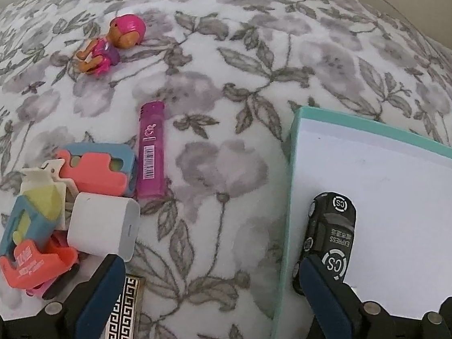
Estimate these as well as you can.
Query: will need to grip the purple tube located at column 152, row 185, how wide is it
Result: Somewhere near 1.9 cm.
Query: Please give distance of the purple tube located at column 152, row 185 from the white block located at column 105, row 224.
Result: Around 4.4 cm.
Query: What's the depth to the pink helmet located at column 127, row 23?
Result: Roughly 20.0 cm from the viewpoint.
